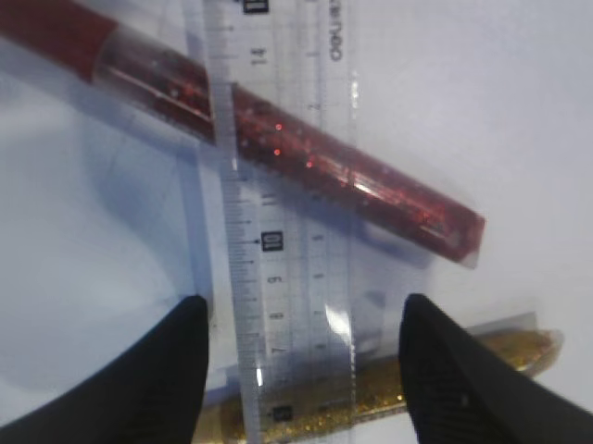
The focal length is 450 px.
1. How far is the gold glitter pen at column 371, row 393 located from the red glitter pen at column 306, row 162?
2.7 inches.
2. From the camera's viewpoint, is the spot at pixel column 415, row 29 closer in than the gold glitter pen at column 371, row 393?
Yep.
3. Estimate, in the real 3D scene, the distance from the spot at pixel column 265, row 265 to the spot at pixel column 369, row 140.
1.6 inches.
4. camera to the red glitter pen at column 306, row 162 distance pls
3.9 inches.
